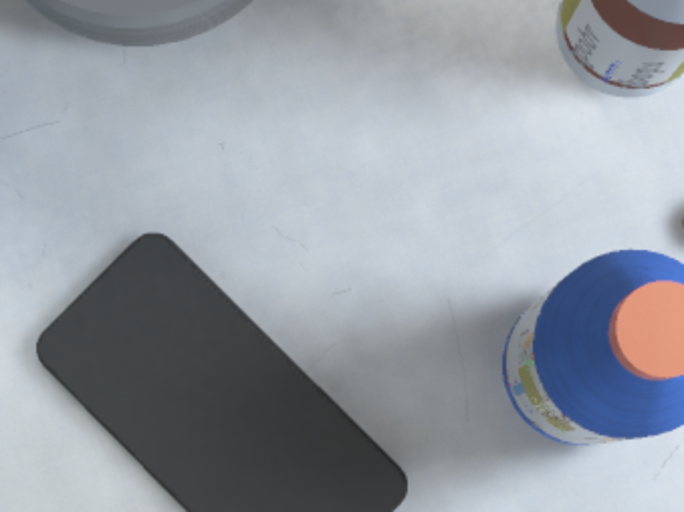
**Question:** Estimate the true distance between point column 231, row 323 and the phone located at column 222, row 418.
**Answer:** 39 millimeters.

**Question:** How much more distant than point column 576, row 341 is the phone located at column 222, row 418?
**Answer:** 115 millimeters.

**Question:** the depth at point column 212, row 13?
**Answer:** 660 millimeters.

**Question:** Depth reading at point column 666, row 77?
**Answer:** 654 millimeters.

